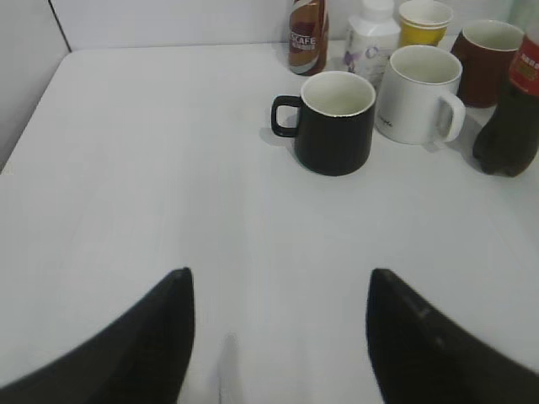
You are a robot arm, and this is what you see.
(1) Does the black cup span less than 200 millimeters in width? Write 1 for yes and 0 for no.
Solution: 1
(2) To get to the Nescafe bottle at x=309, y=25, does the black cup need to travel up or down in the frame?
Solution: up
